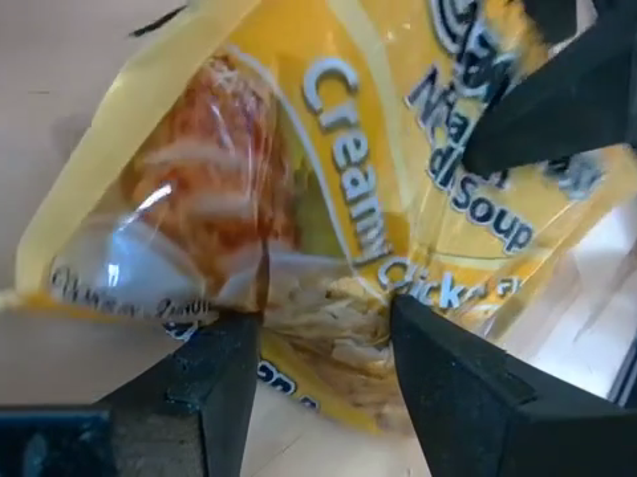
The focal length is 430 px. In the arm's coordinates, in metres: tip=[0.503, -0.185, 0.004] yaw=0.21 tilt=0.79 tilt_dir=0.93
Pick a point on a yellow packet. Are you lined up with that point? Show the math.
Yellow packet: pixel (296, 252)
Where the gripper would land, going straight down: (325, 317)
Offset right in the image: about -0.015 m
Offset up in the image: about 0.015 m
Image right, in the arm's axes = (cos(yaw), sin(yaw)) = (cos(0.21), sin(0.21)) = (0.978, 0.208)
Image up, in the arm's axes = (-sin(yaw), cos(yaw)) = (-0.208, 0.978)
Move = offset right * image right + offset up * image up = -0.015 * (0.978, 0.208) + 0.015 * (-0.208, 0.978) = (-0.018, 0.012) m
Goal = tip + move = (0.503, -0.185) + (-0.018, 0.012) = (0.485, -0.173) m
Distance to move = sqrt((-0.018)^2 + 0.012^2) = 0.022 m
Lined up (within 0.02 m)? 0.022 >= 0.02, so no
